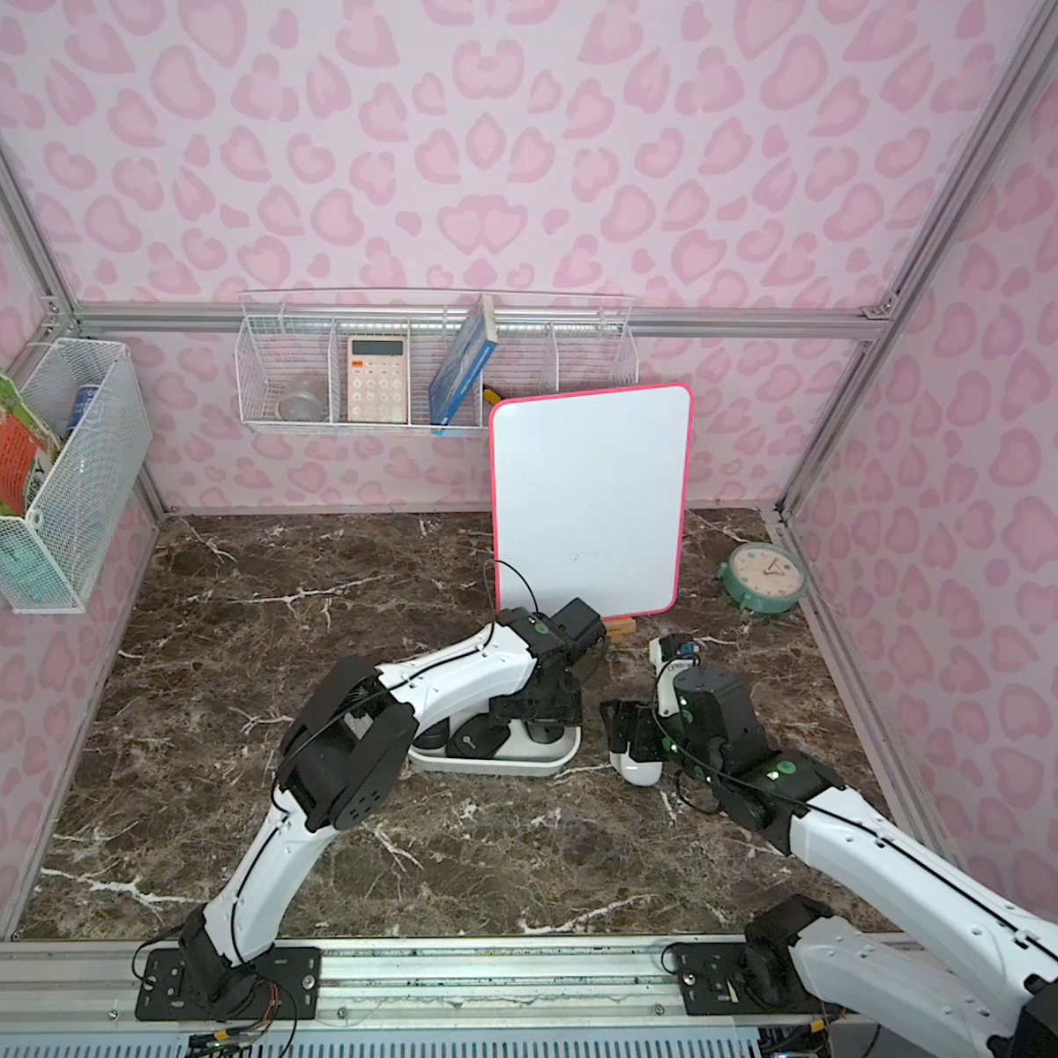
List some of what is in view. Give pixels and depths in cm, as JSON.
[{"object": "white computer mouse", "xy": [641, 773], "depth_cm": 89.8}, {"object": "pink framed whiteboard", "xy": [590, 497], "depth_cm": 91.3}, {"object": "mint green alarm clock", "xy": [760, 578], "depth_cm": 109.0}, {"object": "aluminium front rail", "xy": [607, 980], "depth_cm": 76.3}]
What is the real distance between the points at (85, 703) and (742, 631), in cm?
105.0
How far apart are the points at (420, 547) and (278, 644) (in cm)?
30.3
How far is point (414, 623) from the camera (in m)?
1.066
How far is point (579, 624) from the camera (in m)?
0.770
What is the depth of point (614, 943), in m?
0.781
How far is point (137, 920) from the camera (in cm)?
79.8
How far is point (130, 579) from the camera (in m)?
1.194
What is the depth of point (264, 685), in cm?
100.4
